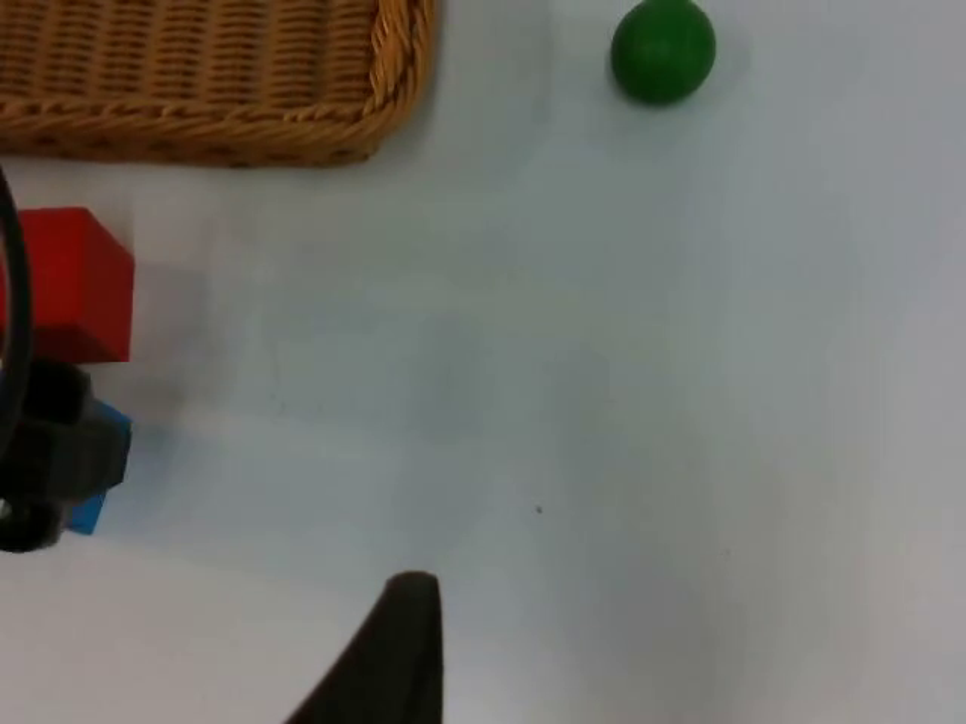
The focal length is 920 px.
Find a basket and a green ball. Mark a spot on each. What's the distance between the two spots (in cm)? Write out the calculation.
Basket: at (198, 83), depth ≈ 40.9 cm
Green ball: at (663, 50), depth ≈ 38.2 cm
Offset across the image ≈ 20.0 cm
Depth offset = 40.9 − 38.2 = 2.7 cm
Total distance = √(offset across the image² + depth offset²) = √(20.0² + 2.7²) = 20.2 cm
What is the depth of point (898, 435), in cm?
36.9
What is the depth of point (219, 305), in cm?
39.3
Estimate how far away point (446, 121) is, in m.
0.417
